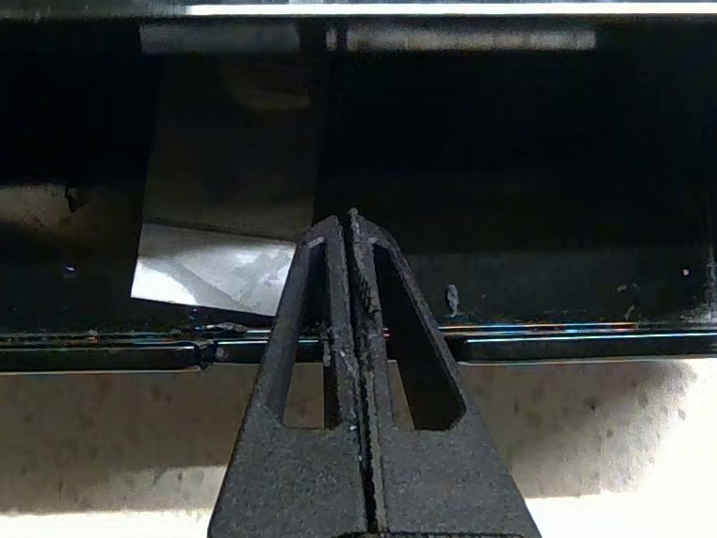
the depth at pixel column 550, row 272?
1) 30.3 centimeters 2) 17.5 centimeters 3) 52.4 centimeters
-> 2)
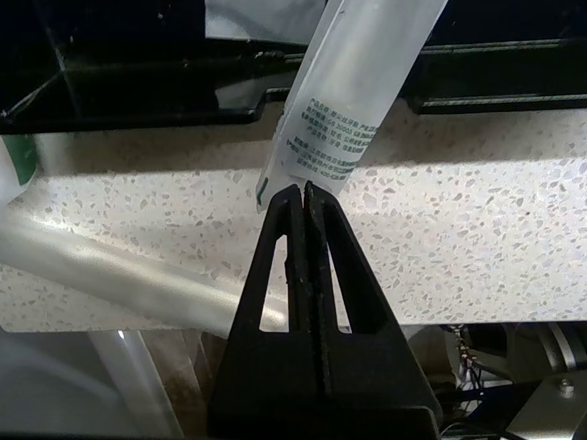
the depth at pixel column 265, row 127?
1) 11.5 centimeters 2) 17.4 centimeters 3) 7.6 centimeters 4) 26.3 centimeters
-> 2)
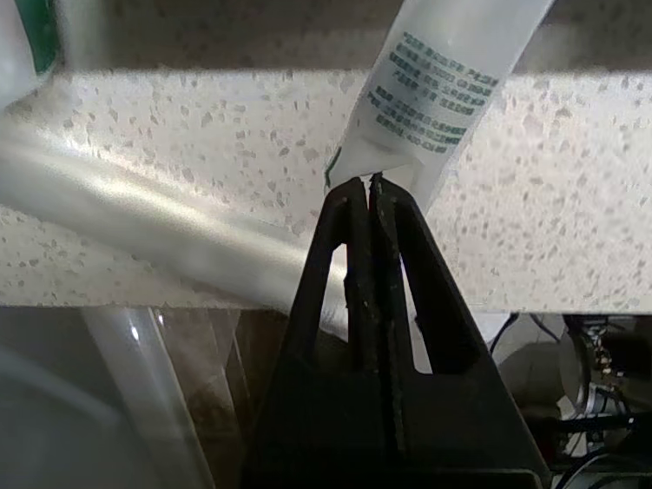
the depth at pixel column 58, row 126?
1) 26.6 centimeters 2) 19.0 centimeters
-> 2)
